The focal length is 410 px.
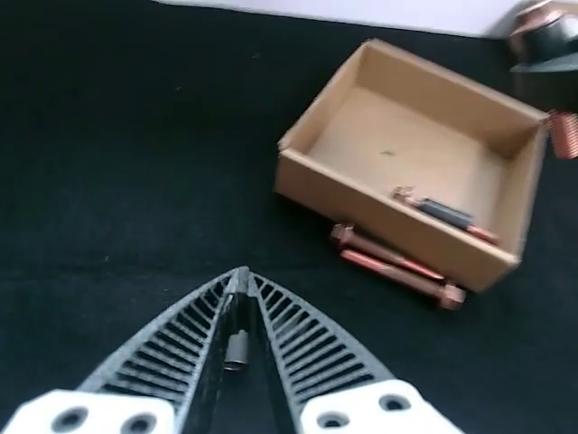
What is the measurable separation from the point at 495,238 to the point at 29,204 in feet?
0.946

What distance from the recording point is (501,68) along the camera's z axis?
0.430m

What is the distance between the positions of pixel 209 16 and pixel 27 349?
33.2 centimetres

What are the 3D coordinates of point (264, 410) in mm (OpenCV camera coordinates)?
(-8, 96, 198)

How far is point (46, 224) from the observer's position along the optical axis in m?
0.240

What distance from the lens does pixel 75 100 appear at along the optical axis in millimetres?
305

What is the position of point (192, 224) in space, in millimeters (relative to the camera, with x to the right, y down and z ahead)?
(-55, 9, 257)

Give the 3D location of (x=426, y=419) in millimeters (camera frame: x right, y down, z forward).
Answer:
(26, 37, 72)

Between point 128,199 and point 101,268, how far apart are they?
51 millimetres

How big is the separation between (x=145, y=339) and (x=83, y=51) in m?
0.324

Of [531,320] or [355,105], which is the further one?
[355,105]

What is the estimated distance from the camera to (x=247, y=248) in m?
0.252

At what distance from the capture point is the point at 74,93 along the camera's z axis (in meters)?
0.309

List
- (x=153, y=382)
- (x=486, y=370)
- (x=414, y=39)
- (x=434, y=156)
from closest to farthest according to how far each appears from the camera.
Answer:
1. (x=153, y=382)
2. (x=486, y=370)
3. (x=434, y=156)
4. (x=414, y=39)

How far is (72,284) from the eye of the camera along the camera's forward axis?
0.221 m

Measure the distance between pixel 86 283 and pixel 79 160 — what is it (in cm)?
9.2

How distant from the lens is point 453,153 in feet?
1.088

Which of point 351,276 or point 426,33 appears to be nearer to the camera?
point 351,276

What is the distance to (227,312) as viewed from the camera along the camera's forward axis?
4.41 inches

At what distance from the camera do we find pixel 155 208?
0.259 metres

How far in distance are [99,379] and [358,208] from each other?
0.192m

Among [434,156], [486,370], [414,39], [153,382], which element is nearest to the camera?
[153,382]

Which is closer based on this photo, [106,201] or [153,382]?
[153,382]
